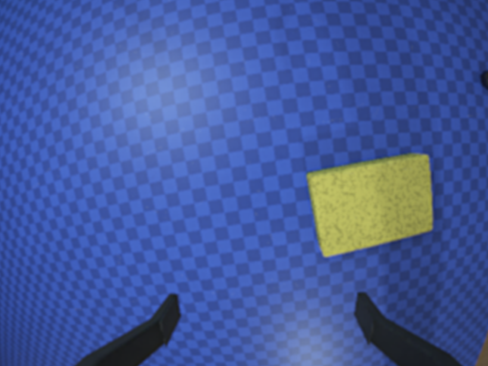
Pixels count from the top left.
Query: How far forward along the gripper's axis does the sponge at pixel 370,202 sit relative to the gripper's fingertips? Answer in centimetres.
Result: 9.3 cm
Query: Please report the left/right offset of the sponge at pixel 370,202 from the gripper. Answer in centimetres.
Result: Right: 8.5 cm
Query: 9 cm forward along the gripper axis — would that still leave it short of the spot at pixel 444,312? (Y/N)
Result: Y
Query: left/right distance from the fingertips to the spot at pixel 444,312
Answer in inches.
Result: Right: 8.9 in
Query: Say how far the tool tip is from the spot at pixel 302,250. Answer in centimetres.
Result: 12.8 cm
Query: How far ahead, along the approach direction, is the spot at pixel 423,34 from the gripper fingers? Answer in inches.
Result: 4.5 in
